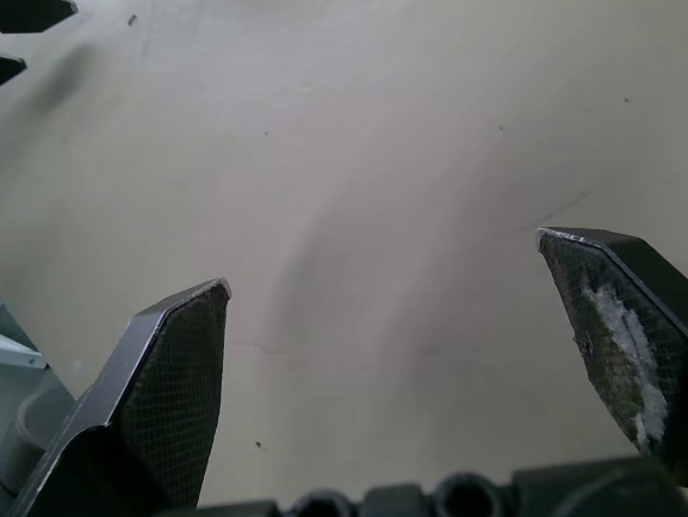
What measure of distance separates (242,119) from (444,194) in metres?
0.086

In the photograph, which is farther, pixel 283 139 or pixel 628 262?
pixel 283 139

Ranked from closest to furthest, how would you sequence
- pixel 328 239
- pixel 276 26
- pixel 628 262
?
pixel 628 262 < pixel 328 239 < pixel 276 26

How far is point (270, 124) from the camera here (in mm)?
170

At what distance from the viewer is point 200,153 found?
7.02 inches

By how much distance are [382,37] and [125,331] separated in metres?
0.135

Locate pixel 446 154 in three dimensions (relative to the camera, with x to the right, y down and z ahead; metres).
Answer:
(0.030, -0.031, 0.138)

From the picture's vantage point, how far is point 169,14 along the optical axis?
223 millimetres

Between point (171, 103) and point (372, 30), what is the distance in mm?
90

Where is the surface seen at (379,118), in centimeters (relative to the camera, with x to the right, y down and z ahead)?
(1.2, -4.5, 15.2)

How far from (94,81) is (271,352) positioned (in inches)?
7.03

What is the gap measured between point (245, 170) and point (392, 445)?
0.104 m

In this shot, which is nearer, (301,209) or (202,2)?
(301,209)

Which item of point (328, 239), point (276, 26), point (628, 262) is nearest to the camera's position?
point (628, 262)

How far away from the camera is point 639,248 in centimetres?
7.4

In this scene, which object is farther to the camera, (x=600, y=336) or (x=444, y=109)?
(x=444, y=109)

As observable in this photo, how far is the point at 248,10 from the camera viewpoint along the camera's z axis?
0.200 meters

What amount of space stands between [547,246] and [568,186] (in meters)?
0.031

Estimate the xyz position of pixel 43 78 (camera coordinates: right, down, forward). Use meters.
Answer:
(-0.162, -0.097, 0.248)

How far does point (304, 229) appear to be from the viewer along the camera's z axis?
0.487ft

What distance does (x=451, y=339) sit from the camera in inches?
4.56

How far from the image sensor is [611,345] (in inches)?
3.01

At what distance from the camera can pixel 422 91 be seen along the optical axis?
150mm
